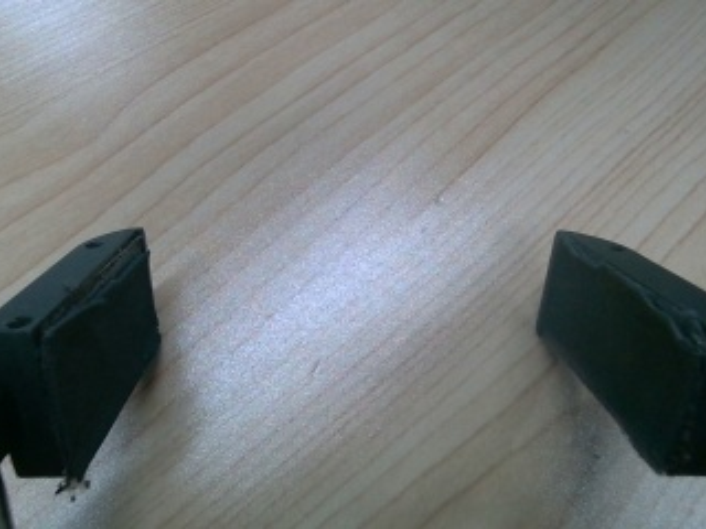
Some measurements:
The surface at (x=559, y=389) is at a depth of 101 millimetres.
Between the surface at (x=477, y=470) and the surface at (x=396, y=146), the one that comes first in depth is the surface at (x=477, y=470).
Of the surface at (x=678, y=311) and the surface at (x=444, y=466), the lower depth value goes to the surface at (x=678, y=311).
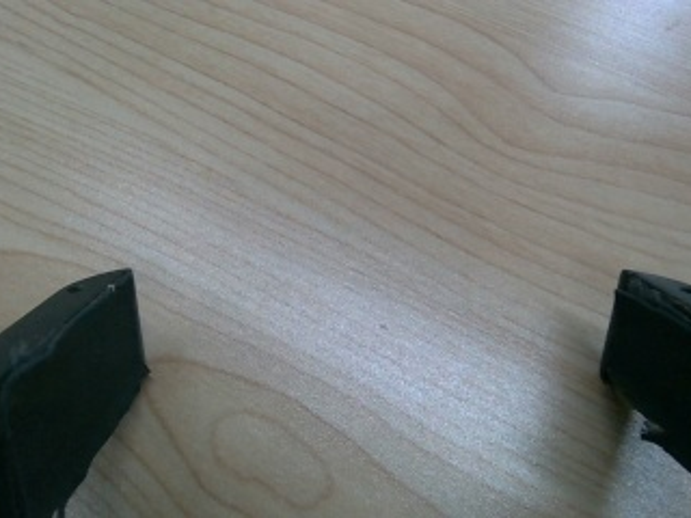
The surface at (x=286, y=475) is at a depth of 88 millimetres.
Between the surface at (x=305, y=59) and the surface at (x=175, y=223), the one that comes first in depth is the surface at (x=175, y=223).
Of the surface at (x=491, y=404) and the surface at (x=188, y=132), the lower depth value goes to the surface at (x=491, y=404).
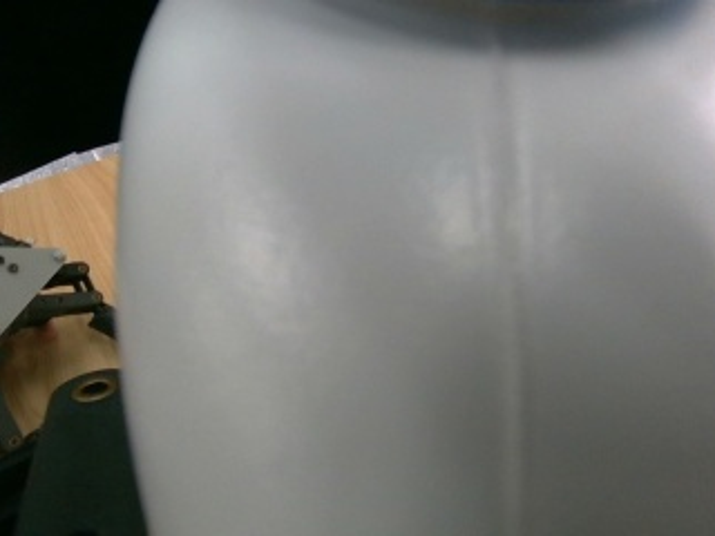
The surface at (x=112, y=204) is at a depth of 442 millimetres.
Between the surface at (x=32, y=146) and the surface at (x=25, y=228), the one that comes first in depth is the surface at (x=25, y=228).
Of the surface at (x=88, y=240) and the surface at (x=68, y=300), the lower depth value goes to the surface at (x=68, y=300).
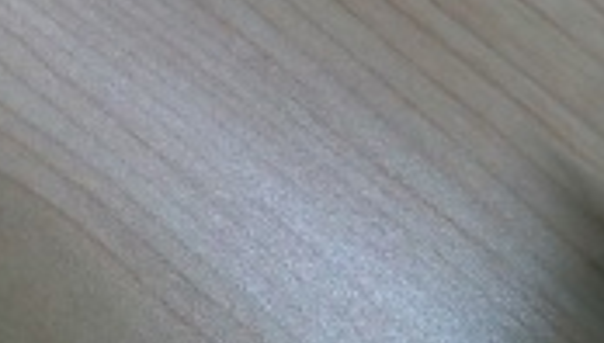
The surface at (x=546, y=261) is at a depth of 104 millimetres.
